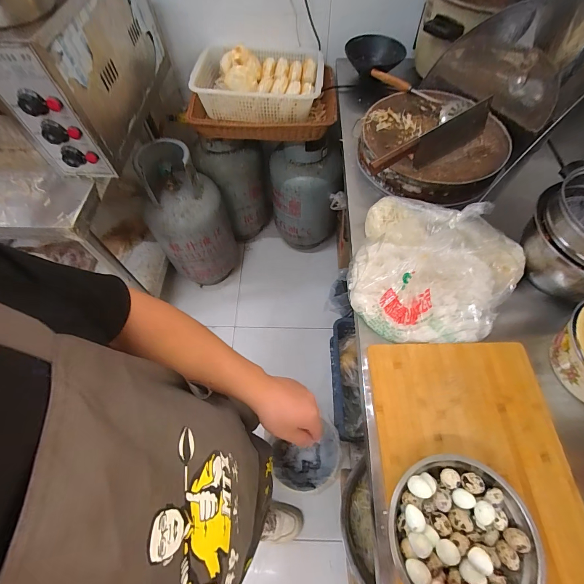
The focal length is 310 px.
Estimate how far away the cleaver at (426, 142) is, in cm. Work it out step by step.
Edges: (371, 174), (490, 108)
Actual span ≈ 31.1 cm
Span in the image = √((490 - 371)² + (174 - 108)²) = 136 px
Distance from the camera = focal length × actual span / span in the image = 310 × 31.1 / 136 = 70.9 cm
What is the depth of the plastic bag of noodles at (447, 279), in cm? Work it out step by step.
Edges: (348, 269), (524, 269)
Actual span ≈ 35.3 cm
Span in the image = 524 - 348 = 176 px
Distance from the camera = focal length × actual span / span in the image = 310 × 35.3 / 176 = 62.2 cm
